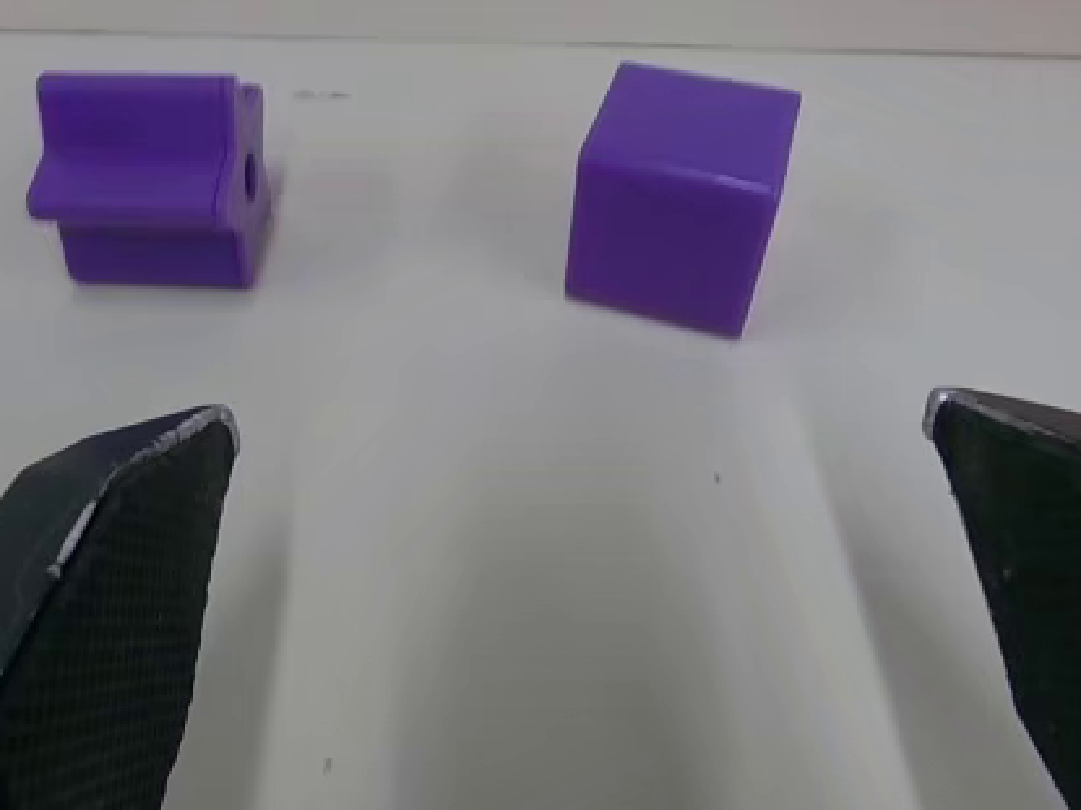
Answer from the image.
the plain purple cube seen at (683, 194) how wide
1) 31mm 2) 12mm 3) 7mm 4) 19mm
1)
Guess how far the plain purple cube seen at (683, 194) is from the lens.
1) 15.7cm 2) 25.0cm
1)
